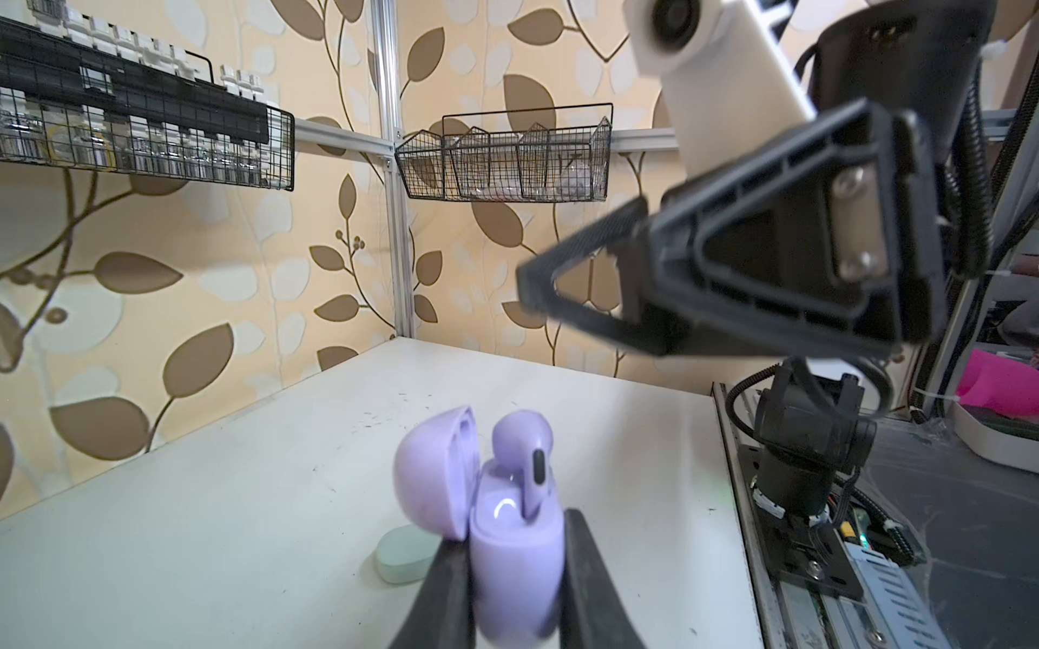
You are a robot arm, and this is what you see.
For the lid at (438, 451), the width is 20 mm.
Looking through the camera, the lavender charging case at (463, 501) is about 79 mm away.
